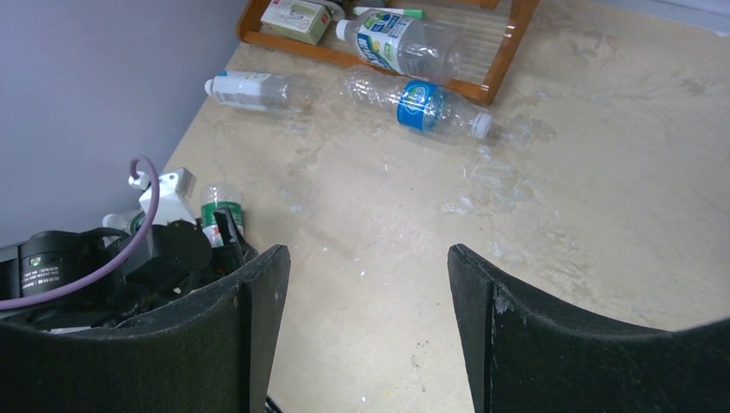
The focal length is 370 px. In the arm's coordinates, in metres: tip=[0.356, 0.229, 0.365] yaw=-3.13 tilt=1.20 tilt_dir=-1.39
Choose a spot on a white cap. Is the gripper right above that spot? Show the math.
White cap: at (482, 120)
Where the gripper would land: (482, 293)
Gap right in the picture ≈ 0.022 m
Gap up in the picture ≈ 0.208 m
Picture right, in the arm's axes = (cos(yaw), sin(yaw)) = (cos(-3.13), sin(-3.13)) = (-1.000, -0.012)
Picture up, in the arm's axes = (-sin(yaw), cos(yaw)) = (0.012, -1.000)
Move = gap right * picture right + gap up * picture up = 0.022 * (-1.000, -0.012) + 0.208 * (0.012, -1.000) = (-0.020, -0.208) m
Target = tip + move = (0.356, 0.229) + (-0.020, -0.208) = (0.336, 0.021) m
Length of the move = sqrt((-0.020)^2 + (-0.208)^2) = 0.209 m
Lined up (within 0.02 m)? 0.209 >= 0.02, so no
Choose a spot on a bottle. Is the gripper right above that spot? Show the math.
Bottle: at (409, 45)
Where the gripper would land: (482, 293)
Gap right in the picture ≈ -0.053 m
Gap up in the picture ≈ 0.307 m
Picture right, in the arm's axes = (cos(yaw), sin(yaw)) = (cos(-3.13), sin(-3.13)) = (-1.000, -0.012)
Picture up, in the arm's axes = (-sin(yaw), cos(yaw)) = (0.012, -1.000)
Move = gap right * picture right + gap up * picture up = -0.053 * (-1.000, -0.012) + 0.307 * (0.012, -1.000) = (0.057, -0.306) m
Target = tip + move = (0.356, 0.229) + (0.057, -0.306) = (0.413, -0.077) m
Length of the move = sqrt(0.057^2 + (-0.306)^2) = 0.311 m
Lined up (within 0.02 m)? 0.311 >= 0.02, so no
